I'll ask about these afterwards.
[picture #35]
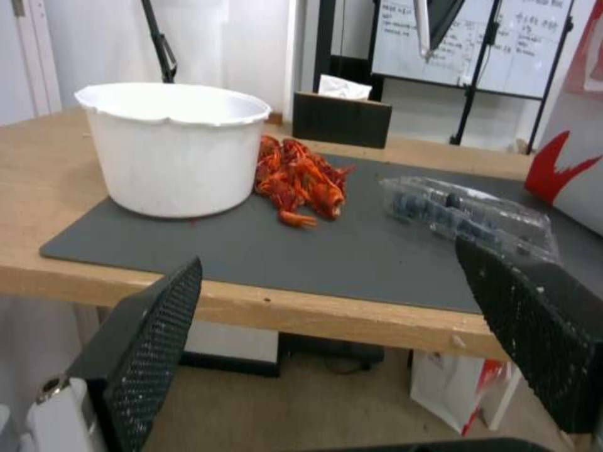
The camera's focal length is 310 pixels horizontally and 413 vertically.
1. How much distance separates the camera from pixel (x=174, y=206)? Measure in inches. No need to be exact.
Roughly 13 in from the viewpoint.
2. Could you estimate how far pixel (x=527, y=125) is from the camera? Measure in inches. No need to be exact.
It's 109 in away.
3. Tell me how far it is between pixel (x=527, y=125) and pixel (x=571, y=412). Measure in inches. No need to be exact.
I get 136 in.
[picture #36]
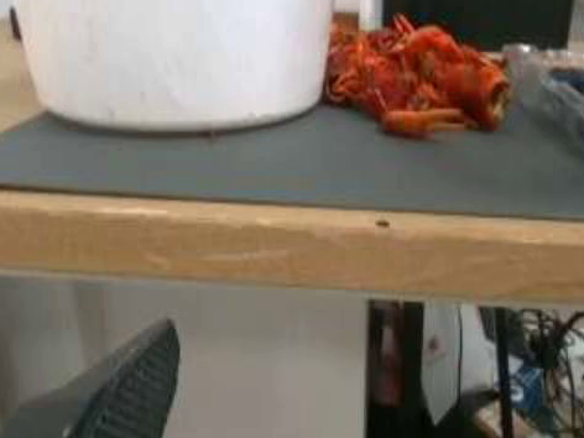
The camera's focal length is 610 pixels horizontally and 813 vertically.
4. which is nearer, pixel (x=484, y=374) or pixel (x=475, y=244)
Looks like pixel (x=475, y=244).
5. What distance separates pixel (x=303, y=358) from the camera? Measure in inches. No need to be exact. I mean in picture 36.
Roughly 41 in from the viewpoint.
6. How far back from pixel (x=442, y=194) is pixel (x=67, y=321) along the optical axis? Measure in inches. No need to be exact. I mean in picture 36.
Depth difference is 30 in.
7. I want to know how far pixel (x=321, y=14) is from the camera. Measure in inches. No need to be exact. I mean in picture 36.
Close to 15 in.
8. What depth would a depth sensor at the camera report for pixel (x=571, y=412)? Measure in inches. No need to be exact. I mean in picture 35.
The depth is 3 in.
